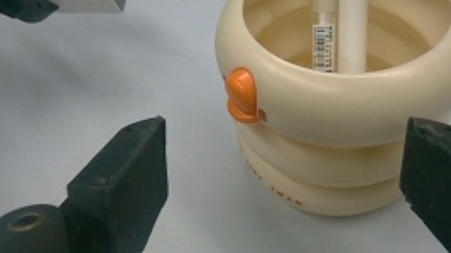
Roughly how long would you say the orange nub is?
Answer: approx. 2.0 cm
